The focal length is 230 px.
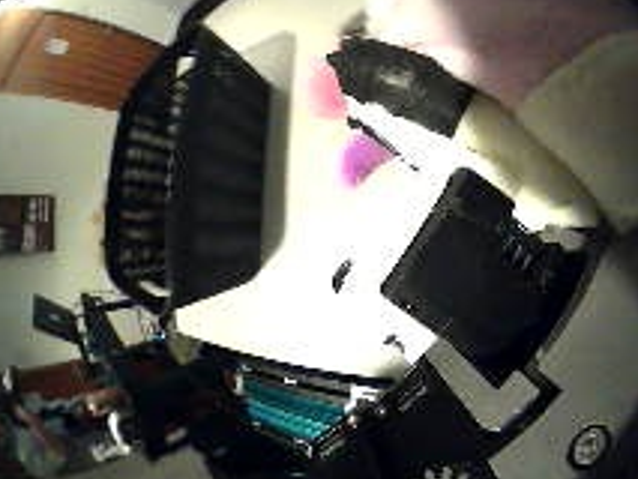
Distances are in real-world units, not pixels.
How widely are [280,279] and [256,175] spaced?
142 millimetres

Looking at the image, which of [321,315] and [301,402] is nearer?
[321,315]

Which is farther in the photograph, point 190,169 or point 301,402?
point 301,402

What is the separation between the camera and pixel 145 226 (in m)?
0.380

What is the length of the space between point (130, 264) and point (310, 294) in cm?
35.6

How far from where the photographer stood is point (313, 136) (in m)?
0.265

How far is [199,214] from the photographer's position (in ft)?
0.674

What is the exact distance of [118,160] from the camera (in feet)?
1.014

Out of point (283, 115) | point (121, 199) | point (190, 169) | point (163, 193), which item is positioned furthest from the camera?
point (163, 193)

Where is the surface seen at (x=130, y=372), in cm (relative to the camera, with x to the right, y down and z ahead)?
(-67.4, 48.9, 56.9)

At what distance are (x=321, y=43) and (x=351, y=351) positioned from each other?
0.408m

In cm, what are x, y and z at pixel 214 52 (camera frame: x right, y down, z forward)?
(-11.4, -21.2, 19.0)

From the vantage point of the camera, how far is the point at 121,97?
1700mm

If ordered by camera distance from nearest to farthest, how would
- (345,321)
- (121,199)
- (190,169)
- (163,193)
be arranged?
1. (190,169)
2. (345,321)
3. (121,199)
4. (163,193)

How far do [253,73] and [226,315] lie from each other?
37.1cm

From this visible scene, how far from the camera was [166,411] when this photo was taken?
58.5 cm

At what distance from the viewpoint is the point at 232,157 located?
24.2 cm

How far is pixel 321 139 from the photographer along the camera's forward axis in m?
0.259

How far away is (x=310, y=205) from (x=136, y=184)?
0.365 m

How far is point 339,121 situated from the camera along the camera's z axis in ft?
0.813

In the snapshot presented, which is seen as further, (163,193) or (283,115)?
(163,193)

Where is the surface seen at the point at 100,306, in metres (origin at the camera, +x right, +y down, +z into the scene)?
(-1.206, 0.380, 0.880)

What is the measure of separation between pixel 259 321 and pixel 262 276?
68 millimetres
